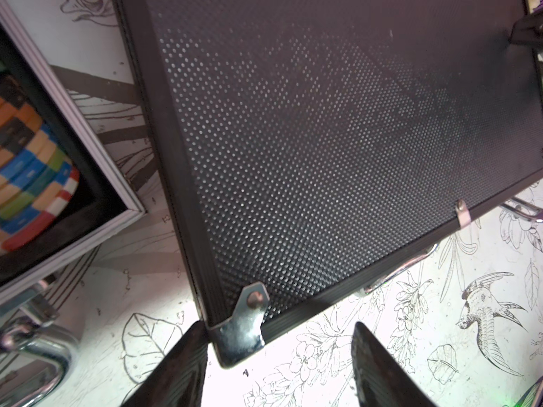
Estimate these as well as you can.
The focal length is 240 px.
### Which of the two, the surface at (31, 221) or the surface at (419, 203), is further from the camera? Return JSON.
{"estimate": "surface at (419, 203)"}

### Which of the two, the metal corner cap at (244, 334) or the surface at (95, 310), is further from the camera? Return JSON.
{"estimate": "surface at (95, 310)"}

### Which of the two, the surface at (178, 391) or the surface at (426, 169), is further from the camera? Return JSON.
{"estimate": "surface at (426, 169)"}

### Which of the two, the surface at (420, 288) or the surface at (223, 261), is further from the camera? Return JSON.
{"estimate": "surface at (420, 288)"}

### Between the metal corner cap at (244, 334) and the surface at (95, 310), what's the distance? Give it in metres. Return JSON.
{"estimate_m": 0.084}

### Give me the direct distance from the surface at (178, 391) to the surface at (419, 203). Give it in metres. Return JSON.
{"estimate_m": 0.126}

